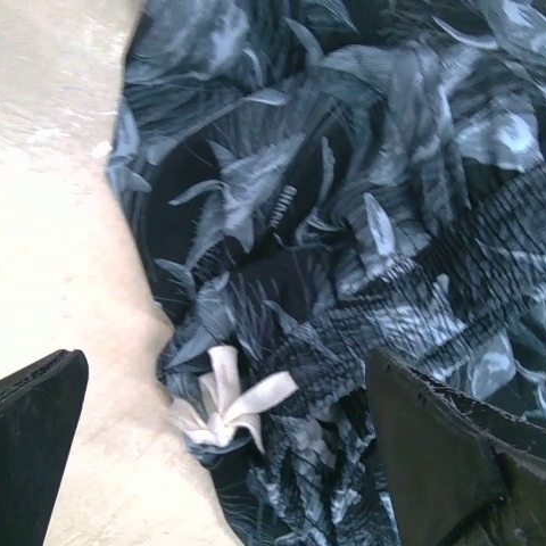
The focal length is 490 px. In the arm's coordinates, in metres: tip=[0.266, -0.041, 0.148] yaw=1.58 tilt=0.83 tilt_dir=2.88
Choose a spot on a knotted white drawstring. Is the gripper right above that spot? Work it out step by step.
Knotted white drawstring: pixel (233, 406)
Spot straight below the gripper: (171, 315)
Gap right in the image: about 0.025 m
Gap up in the image: about -0.040 m
Image right, in the arm's axes = (cos(yaw), sin(yaw)) = (cos(1.58), sin(1.58)) = (-0.009, 1.000)
Image up, in the arm's axes = (-sin(yaw), cos(yaw)) = (-1.000, -0.009)
Move = gap right * image right + gap up * image up = 0.025 * (-0.009, 1.000) + (-0.040) * (-1.000, -0.009) = (0.040, 0.025) m
Target = tip + move = (0.266, -0.041) + (0.040, 0.025) = (0.306, -0.016) m
Length of the move = sqrt(0.040^2 + 0.025^2) = 0.047 m
Lined up (within 0.02 m)? 0.047 >= 0.02, so no
